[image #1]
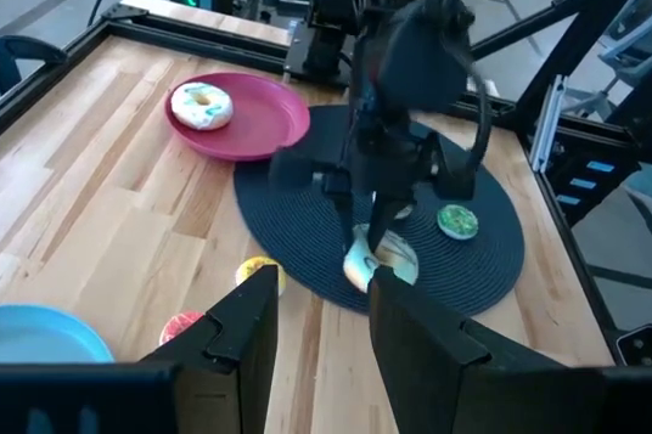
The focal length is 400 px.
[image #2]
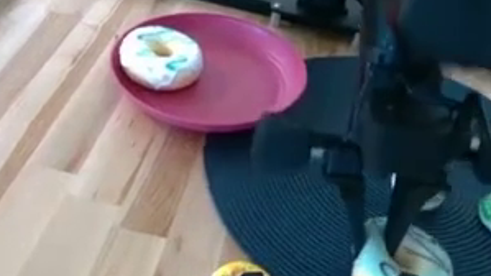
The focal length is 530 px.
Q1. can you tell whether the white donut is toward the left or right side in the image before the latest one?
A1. Left.

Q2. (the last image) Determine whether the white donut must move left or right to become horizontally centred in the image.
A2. Right.

